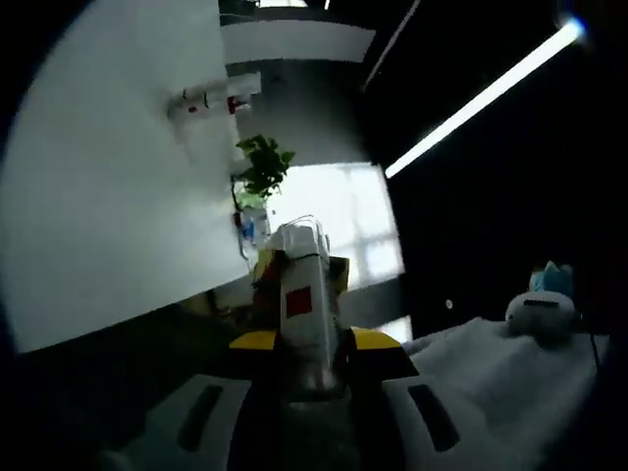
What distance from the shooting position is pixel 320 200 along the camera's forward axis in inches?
106.87

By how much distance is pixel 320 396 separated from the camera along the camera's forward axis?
6.3 cm

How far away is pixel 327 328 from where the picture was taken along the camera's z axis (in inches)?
3.45

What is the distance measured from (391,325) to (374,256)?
1110 millimetres

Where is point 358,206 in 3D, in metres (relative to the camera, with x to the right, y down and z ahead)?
(0.568, -0.404, 2.846)

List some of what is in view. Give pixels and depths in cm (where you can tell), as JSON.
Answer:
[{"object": "leafy green plant", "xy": [261, 167], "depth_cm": 116.1}, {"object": "bottle", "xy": [303, 305], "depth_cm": 10.0}, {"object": "headset", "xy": [541, 315]}, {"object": "long ceiling light", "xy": [480, 99]}, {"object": "wall panel", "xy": [109, 186]}]

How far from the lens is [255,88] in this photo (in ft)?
1.061

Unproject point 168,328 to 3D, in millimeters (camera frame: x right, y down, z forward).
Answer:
(-203, 126, 208)

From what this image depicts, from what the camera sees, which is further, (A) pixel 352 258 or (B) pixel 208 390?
(A) pixel 352 258

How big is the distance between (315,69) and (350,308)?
13.078 ft

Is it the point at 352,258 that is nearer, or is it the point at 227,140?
the point at 227,140

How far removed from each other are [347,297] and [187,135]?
8.659ft

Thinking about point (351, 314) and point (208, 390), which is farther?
point (351, 314)

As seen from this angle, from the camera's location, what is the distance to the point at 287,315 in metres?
0.101

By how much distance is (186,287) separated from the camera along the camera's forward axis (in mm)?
319

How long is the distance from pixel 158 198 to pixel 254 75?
0.275 meters

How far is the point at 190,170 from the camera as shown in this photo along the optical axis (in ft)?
1.357

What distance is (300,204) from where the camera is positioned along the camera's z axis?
8.686 ft
